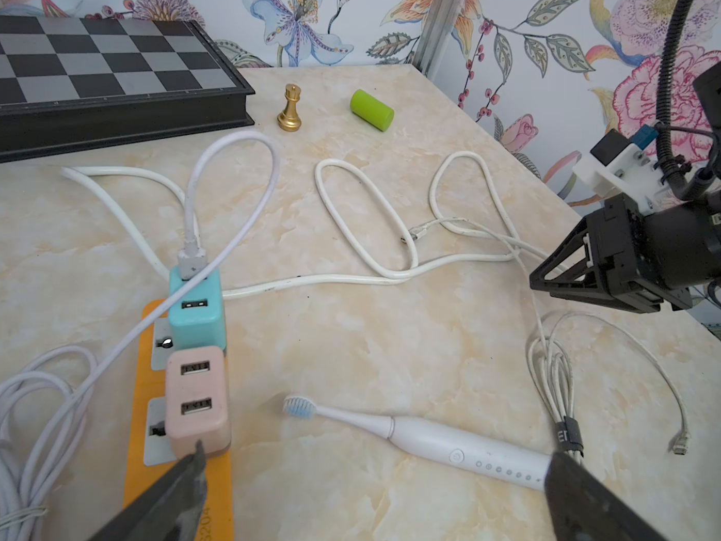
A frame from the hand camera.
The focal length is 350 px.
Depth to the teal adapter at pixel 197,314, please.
The depth is 0.187 metres.
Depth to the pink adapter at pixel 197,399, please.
The depth is 0.164 metres.
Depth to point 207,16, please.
The depth is 0.463 metres.
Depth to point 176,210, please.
The depth is 0.321 metres.
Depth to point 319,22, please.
The depth is 0.555 metres.
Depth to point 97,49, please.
The depth is 0.367 metres.
